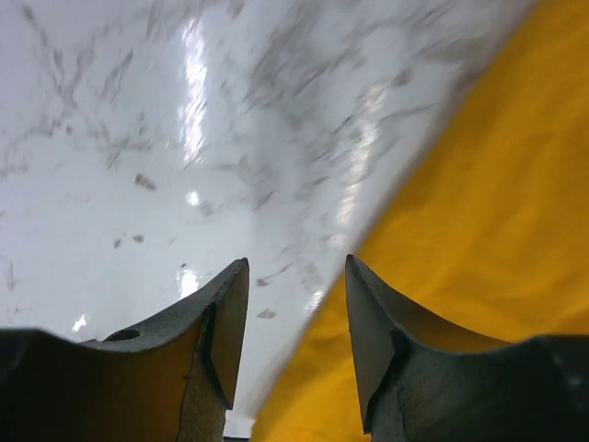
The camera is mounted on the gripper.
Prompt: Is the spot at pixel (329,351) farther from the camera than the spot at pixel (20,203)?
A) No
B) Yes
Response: B) Yes

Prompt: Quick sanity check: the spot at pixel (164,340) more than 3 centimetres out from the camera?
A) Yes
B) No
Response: A) Yes

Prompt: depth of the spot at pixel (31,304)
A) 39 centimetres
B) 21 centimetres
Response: B) 21 centimetres

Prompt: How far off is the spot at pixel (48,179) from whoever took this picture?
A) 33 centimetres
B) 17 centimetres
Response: B) 17 centimetres

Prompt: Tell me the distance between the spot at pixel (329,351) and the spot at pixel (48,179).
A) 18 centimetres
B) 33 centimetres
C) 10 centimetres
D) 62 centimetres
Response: A) 18 centimetres

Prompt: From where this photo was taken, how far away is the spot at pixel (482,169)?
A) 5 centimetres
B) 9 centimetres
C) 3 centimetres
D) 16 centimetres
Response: D) 16 centimetres

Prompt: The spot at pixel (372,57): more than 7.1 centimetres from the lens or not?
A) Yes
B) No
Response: A) Yes

